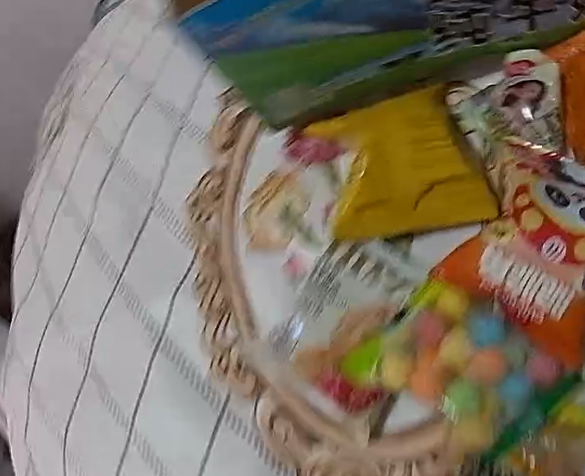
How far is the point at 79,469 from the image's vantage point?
0.961 feet

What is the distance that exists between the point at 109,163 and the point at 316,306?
0.228 meters

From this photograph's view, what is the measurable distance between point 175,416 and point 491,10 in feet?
0.928

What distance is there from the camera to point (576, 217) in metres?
0.212

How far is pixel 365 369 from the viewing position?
0.241 m

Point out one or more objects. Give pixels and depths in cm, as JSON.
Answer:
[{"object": "woven tray", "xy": [224, 309], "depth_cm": 29.6}]

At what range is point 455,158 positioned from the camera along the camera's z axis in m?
0.245

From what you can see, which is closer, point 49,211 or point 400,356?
point 400,356

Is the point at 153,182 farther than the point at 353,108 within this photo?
Yes

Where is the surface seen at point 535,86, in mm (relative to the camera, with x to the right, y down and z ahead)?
(126, -88, 242)

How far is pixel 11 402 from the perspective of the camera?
347 mm

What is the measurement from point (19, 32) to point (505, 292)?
5.680 ft

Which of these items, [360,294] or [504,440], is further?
[360,294]

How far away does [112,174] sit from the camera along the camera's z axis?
1.258ft

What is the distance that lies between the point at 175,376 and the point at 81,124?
275mm

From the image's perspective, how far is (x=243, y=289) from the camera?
296mm

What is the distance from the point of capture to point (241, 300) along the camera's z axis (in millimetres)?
294

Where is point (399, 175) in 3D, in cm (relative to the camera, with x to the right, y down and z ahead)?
(5.4, -3.3, 25.6)
